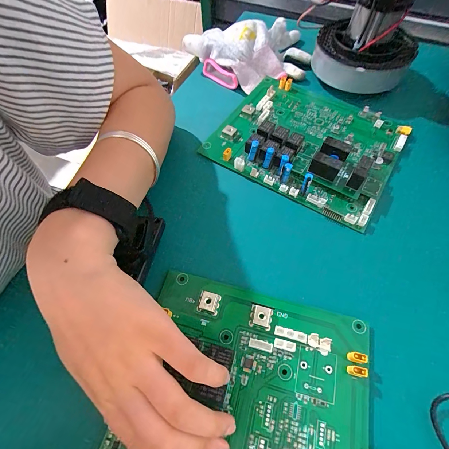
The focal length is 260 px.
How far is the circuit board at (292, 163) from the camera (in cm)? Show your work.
Opposite edges: (235, 109), (387, 181)
Physical size ≈ 19.8 cm
Size in the image = √((387 − 235)² + (181 − 109)²) = 168 px
Depth = focal length × physical size / size in the image = 260 × 19.8 / 168 = 30.6 cm
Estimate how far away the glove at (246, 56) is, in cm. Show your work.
Opposite edges: (196, 56), (299, 31)
Physical size ≈ 15.6 cm
Size in the image = √((299 − 196)² + (56 − 31)²) = 106 px
Depth = focal length × physical size / size in the image = 260 × 15.6 / 106 = 38.3 cm
